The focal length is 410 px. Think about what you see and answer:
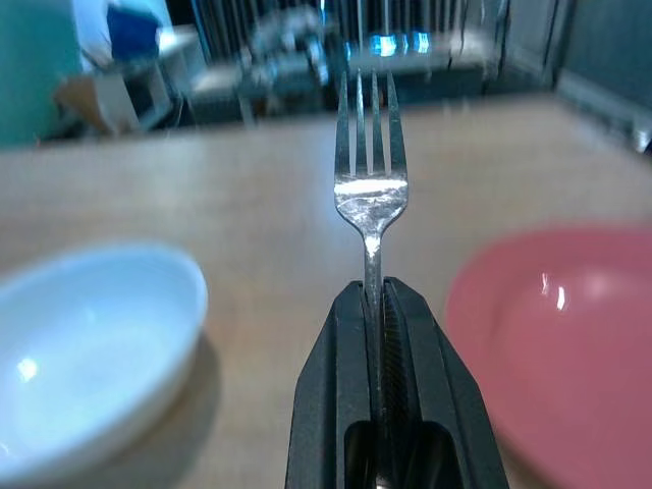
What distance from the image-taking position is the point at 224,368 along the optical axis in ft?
0.744

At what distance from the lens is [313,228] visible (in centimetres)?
34.9

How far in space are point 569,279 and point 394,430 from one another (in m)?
0.230

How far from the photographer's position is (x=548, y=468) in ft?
0.517

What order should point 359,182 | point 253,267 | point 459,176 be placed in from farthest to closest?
point 459,176
point 253,267
point 359,182

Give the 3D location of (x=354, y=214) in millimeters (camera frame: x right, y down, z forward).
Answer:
(9, -7, 127)

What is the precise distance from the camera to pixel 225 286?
11.44 inches

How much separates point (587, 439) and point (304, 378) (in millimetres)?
155

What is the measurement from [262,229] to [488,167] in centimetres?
23.6

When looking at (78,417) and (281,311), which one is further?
(281,311)

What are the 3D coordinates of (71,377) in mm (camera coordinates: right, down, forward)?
(-141, 78, 227)

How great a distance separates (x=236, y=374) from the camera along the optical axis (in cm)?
22.2

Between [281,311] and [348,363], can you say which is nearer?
[348,363]

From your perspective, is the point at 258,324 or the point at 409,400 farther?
the point at 258,324

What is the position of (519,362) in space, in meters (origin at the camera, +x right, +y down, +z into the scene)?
(0.096, 0.063, 0.205)

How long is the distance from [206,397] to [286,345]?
5.1 centimetres

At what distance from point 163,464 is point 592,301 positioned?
245 mm

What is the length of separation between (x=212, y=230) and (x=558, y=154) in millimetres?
358

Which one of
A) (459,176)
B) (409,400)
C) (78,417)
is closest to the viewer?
(409,400)

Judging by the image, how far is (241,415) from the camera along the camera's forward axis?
0.202 m

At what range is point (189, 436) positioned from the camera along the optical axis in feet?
0.636

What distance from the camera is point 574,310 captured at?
0.236 metres

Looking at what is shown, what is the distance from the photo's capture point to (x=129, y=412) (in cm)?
16.2
